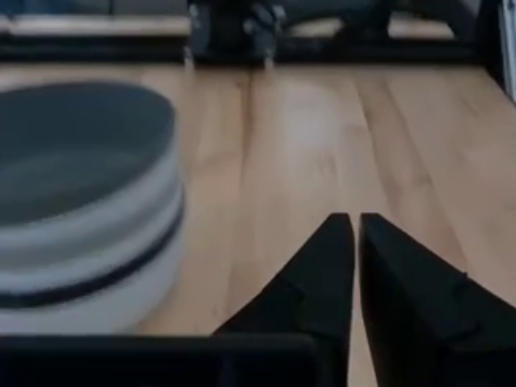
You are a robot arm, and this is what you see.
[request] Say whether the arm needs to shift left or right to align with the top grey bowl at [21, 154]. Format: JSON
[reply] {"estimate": "left"}
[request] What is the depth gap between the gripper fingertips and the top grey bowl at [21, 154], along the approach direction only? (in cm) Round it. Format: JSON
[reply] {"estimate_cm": 23}
